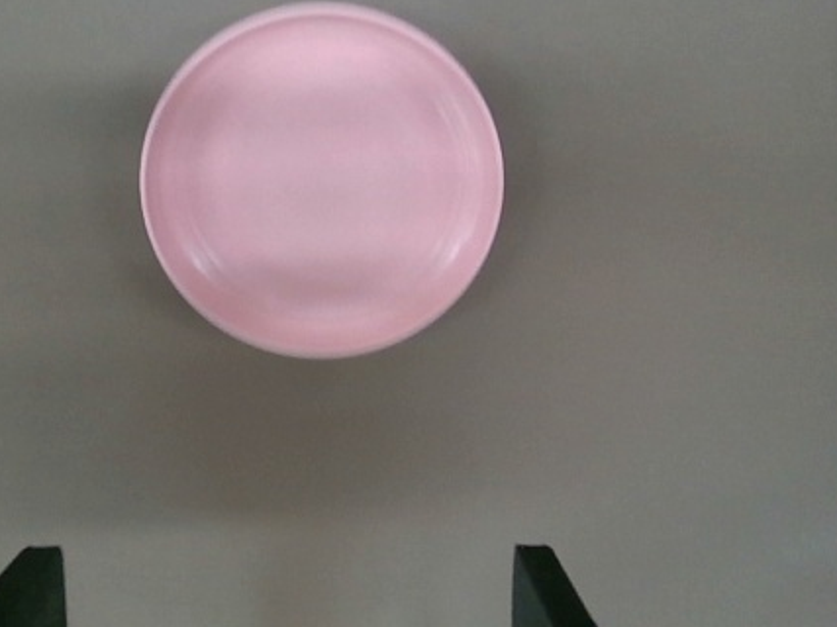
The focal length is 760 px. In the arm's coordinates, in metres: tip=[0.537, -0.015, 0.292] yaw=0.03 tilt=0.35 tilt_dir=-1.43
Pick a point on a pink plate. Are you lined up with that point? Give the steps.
Pink plate: pixel (322, 159)
Going straight down, the gripper lands at: (298, 167)
Error right in the image ≈ 0.014 m
Error up in the image ≈ 0.004 m
Image right, in the arm's axes = (cos(yaw), sin(yaw)) = (cos(0.03), sin(0.03)) = (1.000, 0.030)
Image up, in the arm's axes = (-sin(yaw), cos(yaw)) = (-0.030, 1.000)
Move = error right × image right + error up × image up = 0.014 × (1.000, 0.030) + 0.004 × (-0.030, 1.000) = (0.014, 0.004) m
Target = tip + move = (0.537, -0.015) + (0.014, 0.004) = (0.551, -0.011) m
Distance to move = √(0.014² + 0.004²) = 0.015 m
Lined up (within 0.02 m)? 0.015 < 0.02, so yes
